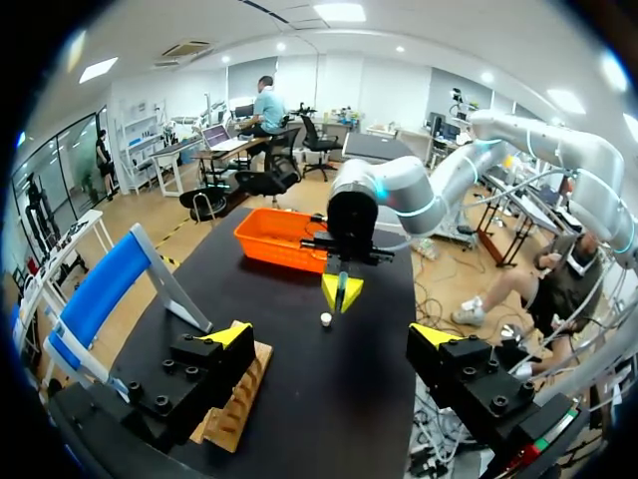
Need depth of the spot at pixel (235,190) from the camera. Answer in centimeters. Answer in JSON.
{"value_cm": 238.7}
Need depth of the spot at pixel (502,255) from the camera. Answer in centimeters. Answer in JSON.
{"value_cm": 198.0}
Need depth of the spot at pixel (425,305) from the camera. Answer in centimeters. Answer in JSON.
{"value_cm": 142.5}
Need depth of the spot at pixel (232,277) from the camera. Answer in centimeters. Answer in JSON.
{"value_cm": 53.1}
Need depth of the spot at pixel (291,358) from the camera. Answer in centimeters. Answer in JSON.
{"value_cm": 38.4}
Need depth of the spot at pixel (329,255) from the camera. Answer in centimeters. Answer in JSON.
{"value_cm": 30.2}
